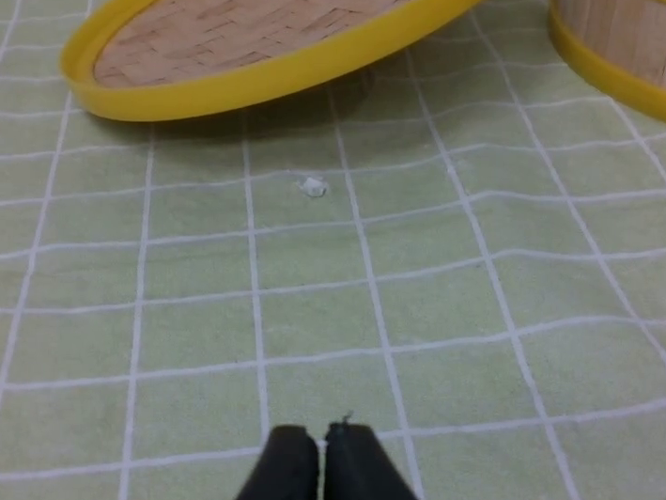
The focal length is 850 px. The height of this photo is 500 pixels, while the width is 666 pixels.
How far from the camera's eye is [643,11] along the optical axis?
16.21 inches

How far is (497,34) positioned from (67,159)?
25.6 cm

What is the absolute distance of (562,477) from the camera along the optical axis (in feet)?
0.90

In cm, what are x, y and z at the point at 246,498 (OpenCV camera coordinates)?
(-0.9, 2.7, 9.2)

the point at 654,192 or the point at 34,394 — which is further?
the point at 654,192

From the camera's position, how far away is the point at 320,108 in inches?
17.74

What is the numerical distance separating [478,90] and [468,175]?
7.8 cm

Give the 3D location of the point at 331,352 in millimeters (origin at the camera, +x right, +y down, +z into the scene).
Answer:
(-1, 39, 318)

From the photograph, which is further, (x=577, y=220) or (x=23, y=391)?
(x=577, y=220)

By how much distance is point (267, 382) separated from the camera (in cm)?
30.7

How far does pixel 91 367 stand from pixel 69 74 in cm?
18.8

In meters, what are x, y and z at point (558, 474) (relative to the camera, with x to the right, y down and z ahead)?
(0.073, 0.072, 0.275)

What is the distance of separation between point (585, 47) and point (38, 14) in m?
0.34

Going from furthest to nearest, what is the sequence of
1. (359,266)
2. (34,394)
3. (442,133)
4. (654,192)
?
(442,133) > (654,192) > (359,266) > (34,394)

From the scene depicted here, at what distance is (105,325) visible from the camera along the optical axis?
33.3 cm

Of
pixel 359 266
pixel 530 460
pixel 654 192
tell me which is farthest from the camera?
pixel 654 192

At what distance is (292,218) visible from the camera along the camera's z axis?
1.249 feet

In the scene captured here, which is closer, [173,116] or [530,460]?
[530,460]

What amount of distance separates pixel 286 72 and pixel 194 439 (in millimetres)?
158

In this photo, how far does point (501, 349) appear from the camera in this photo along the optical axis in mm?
316

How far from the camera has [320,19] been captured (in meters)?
0.48

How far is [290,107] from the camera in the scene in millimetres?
452

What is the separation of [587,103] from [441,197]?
113 mm
